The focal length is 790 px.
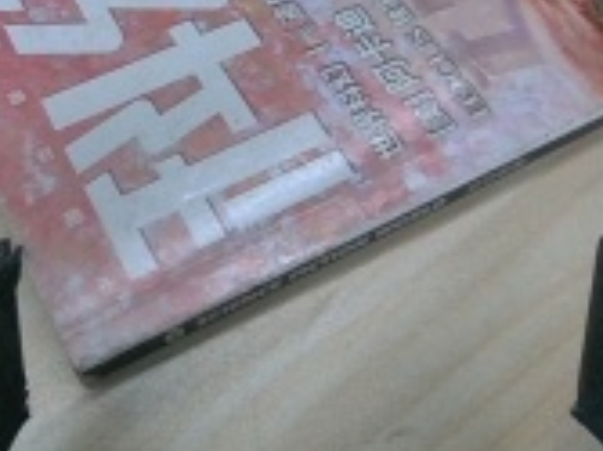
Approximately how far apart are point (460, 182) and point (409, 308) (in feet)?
0.084

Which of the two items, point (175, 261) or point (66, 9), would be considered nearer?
point (175, 261)

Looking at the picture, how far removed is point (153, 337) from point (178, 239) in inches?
0.70

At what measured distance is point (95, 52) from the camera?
149 mm

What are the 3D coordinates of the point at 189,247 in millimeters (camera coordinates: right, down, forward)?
(-19, 4, 131)

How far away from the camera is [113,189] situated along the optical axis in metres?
0.136

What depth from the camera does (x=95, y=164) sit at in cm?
13.8

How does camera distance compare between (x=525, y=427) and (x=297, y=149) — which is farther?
(x=297, y=149)

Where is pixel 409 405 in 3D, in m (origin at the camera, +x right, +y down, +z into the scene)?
(0.016, 0.028, 0.121)

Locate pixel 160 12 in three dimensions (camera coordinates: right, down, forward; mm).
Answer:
(-28, -42, 154)

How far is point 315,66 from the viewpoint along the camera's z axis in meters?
0.149

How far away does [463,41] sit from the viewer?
0.153 m

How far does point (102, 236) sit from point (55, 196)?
12mm

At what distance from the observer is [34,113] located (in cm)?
14.2

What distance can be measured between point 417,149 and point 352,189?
0.57 inches

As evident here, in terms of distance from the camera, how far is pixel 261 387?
0.121m

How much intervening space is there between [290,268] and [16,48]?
70 millimetres

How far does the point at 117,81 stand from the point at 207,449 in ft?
0.232

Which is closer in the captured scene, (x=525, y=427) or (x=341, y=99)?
(x=525, y=427)

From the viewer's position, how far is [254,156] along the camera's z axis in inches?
5.50

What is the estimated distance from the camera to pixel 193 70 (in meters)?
0.148
